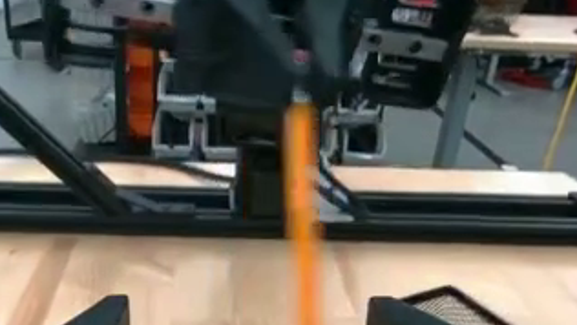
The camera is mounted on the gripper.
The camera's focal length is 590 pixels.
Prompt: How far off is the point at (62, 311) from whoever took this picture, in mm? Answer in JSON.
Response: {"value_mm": 416}

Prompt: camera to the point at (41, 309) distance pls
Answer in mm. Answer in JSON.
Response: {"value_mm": 415}

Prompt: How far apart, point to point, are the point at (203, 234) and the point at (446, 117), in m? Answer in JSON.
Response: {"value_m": 2.137}

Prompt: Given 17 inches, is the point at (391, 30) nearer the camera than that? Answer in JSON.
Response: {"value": true}

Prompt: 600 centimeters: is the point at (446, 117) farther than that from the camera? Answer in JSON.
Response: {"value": false}

